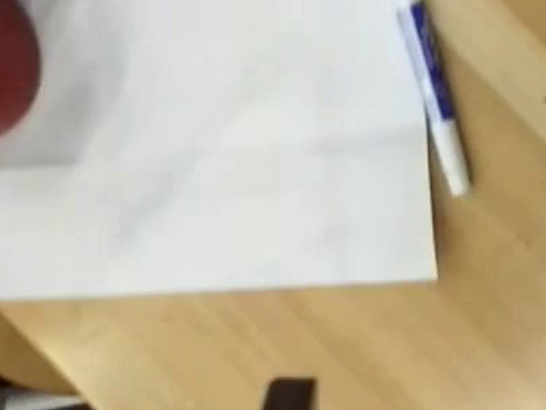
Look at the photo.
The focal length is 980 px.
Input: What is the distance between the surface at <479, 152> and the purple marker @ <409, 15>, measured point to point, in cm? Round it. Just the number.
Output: 6
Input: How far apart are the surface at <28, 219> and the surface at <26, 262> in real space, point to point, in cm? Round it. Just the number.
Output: 2
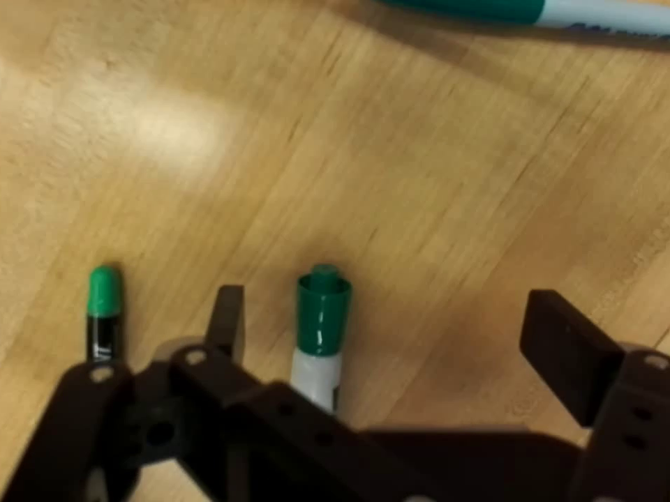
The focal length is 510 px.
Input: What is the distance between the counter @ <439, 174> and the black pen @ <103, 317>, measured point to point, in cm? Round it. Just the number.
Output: 12
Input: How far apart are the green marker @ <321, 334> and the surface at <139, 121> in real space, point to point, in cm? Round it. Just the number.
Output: 9
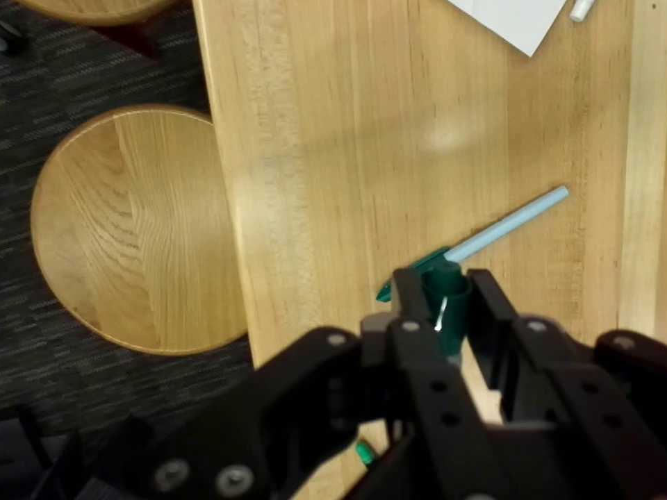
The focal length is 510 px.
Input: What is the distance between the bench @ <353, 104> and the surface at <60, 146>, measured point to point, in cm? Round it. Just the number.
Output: 48
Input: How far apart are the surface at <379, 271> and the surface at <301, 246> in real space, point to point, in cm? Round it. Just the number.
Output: 6
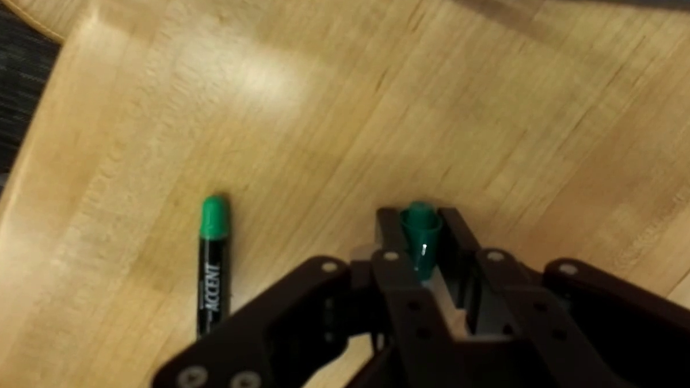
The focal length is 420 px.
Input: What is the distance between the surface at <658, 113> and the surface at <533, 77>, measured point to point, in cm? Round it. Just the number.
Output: 5
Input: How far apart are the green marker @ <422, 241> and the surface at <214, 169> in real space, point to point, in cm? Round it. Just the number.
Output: 8
